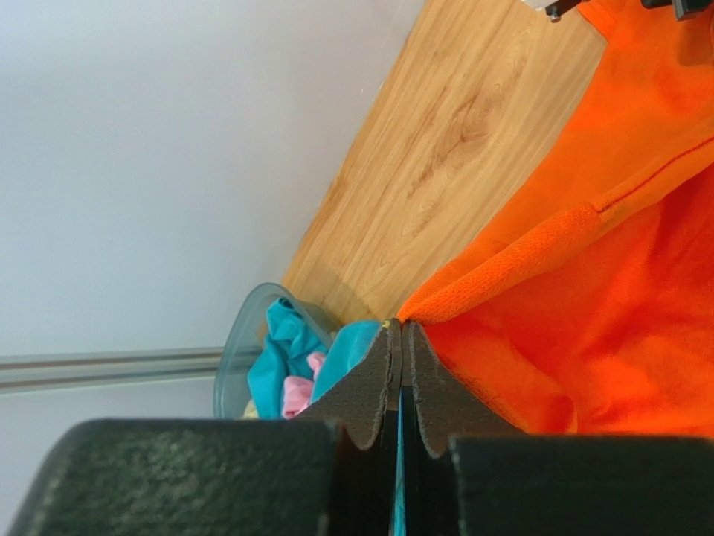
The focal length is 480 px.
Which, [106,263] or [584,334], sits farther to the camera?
[106,263]

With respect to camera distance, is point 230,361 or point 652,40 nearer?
point 652,40

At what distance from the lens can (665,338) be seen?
0.285 metres

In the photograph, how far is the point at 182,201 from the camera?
0.561 metres

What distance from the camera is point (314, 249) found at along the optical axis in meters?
0.659

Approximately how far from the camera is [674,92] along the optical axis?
0.282m

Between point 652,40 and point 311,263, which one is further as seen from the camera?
point 311,263

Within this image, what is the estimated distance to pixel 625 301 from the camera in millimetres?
292

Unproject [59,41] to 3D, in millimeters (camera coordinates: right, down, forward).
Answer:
(-239, -183, 415)

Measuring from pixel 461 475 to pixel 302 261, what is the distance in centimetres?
65.5

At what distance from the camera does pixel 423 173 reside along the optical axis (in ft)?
1.704

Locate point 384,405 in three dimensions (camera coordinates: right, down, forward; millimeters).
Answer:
(5, 24, 83)

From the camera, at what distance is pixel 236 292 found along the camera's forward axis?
2.270 feet

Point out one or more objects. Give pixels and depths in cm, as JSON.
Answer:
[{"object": "bin", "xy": [241, 357], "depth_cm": 65.7}]

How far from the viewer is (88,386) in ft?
2.081

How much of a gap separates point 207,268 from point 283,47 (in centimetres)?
28.9

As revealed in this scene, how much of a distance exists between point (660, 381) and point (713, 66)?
0.195m

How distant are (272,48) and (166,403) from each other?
0.473 meters
